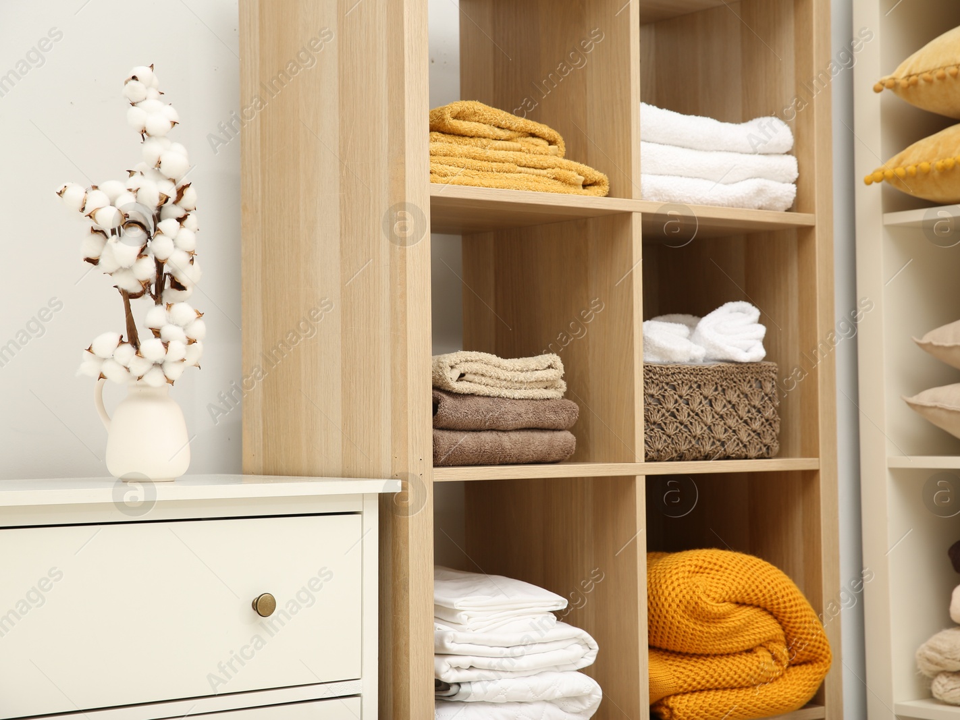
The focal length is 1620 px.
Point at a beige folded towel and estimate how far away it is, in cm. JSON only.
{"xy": [499, 376], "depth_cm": 259.5}
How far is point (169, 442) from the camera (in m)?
2.391
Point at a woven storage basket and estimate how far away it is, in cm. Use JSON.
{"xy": [711, 411], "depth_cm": 277.5}
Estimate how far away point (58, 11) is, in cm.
273.9
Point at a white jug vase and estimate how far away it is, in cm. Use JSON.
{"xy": [145, 434], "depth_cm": 237.8}
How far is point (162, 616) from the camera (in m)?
2.273
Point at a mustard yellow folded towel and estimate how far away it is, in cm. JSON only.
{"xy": [505, 152], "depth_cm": 262.7}
